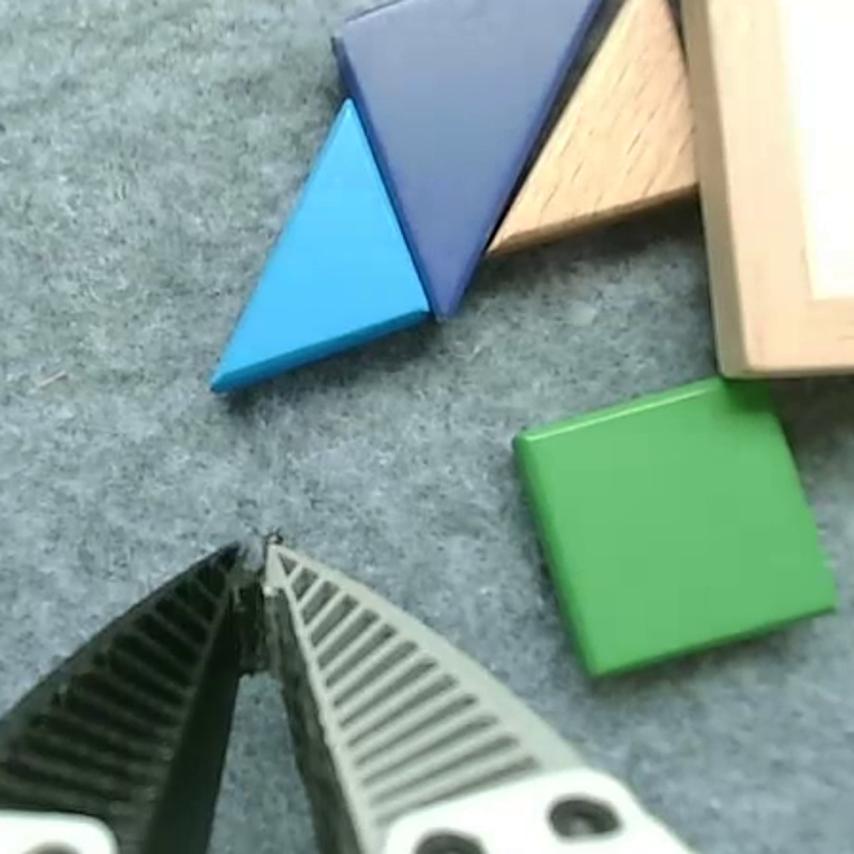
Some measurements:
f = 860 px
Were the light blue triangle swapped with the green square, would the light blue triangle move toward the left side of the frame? no
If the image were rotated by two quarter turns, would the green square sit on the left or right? left
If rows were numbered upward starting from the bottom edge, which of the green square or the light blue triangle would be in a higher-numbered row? the light blue triangle
